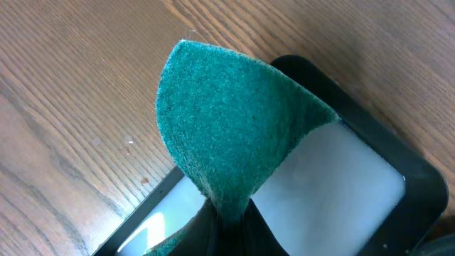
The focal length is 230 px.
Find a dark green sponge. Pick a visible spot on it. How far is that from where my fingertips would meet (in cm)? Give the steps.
Where the fingertips would meet: pixel (226, 210), depth ≈ 9.5 cm
Dark green sponge: pixel (237, 114), depth ≈ 8.3 cm
Forward = object depth - fingertip depth = 8.3 - 9.5 = -1.2 cm
Right of the fingertips ≈ 0.4 cm
Down from the fingertips ≈ -3.9 cm
Straight-line distance = √(forward² + right² + down²) = √((-1.2)² + 0.4² + (-3.9)²) = 4.1 cm
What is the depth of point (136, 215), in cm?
19.7
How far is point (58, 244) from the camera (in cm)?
22.0
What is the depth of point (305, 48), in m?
0.242
